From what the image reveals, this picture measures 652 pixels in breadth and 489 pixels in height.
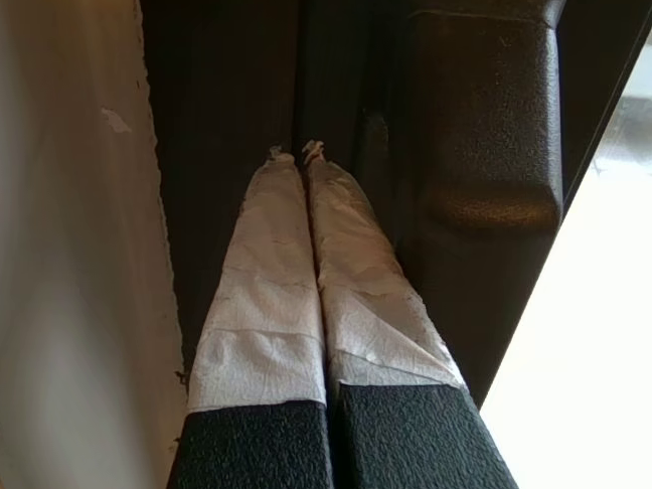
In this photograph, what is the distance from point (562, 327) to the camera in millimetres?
1437

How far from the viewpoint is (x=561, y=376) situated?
4.489ft

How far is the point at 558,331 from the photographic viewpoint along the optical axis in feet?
4.705

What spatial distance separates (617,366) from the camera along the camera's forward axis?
1.391 m

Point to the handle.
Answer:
(486, 125)
